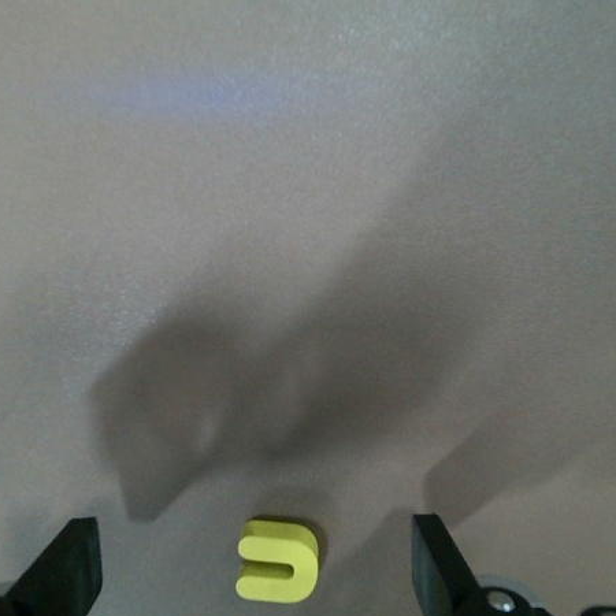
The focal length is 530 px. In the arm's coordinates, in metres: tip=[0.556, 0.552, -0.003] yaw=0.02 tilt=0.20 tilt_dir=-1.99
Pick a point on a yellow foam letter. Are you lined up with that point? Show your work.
Yellow foam letter: pixel (278, 561)
Spot straight below the gripper: (257, 523)
Error right in the image ≈ 0.008 m
Error up in the image ≈ -0.005 m
Image right, in the arm's axes = (cos(yaw), sin(yaw)) = (cos(0.02), sin(0.02)) = (1.000, 0.020)
Image up, in the arm's axes = (-sin(yaw), cos(yaw)) = (-0.020, 1.000)
Move = error right × image right + error up × image up = 0.008 × (1.000, 0.020) + (-0.005) × (-0.020, 1.000) = (0.008, -0.005) m
Goal = tip + move = (0.556, 0.552) + (0.008, -0.005) = (0.564, 0.547) m
Length of the move = √(0.008² + (-0.005)²) = 0.009 m
Lined up (within 0.02 m)? 0.009 < 0.02, so yes
